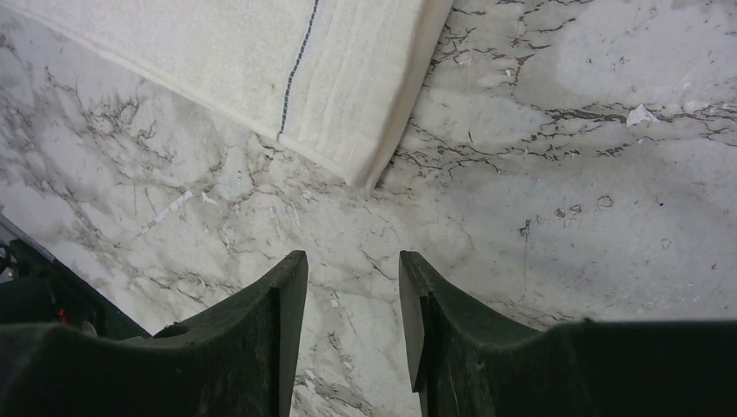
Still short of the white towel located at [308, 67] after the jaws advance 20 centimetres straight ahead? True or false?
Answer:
false
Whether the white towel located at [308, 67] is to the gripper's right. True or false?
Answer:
false
